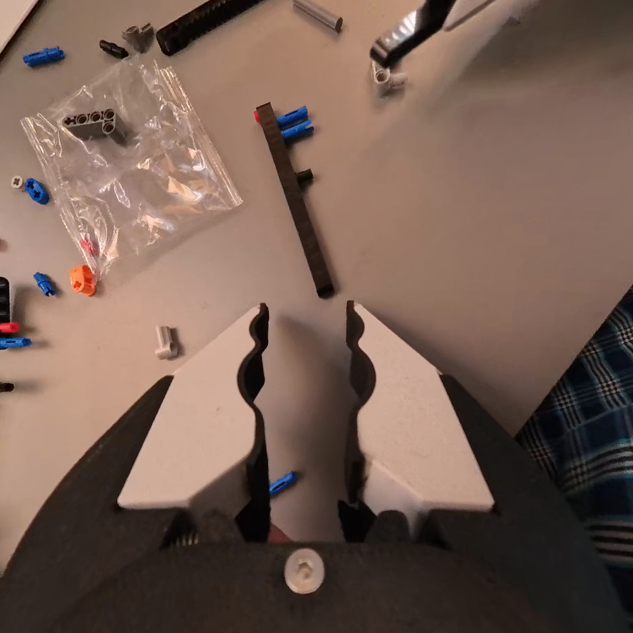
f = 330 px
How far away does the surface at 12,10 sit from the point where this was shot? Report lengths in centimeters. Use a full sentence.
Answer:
The surface at 12,10 sits 21 centimetres from the camera.
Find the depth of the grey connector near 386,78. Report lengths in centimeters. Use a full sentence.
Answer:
The distance between the lens and the grey connector near 386,78 is 17 centimetres.
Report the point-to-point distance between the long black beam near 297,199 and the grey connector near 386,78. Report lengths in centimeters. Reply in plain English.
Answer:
Straight-line distance, the long black beam near 297,199 to the grey connector near 386,78: 7 centimetres.
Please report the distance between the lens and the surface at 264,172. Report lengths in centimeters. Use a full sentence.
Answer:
Seen from the camera, the surface at 264,172 lies at a depth of 18 centimetres.
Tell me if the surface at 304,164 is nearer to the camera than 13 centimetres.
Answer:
no
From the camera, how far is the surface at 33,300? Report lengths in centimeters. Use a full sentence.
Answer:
From the viewpoint of this photo, the surface at 33,300 is 18 centimetres away.
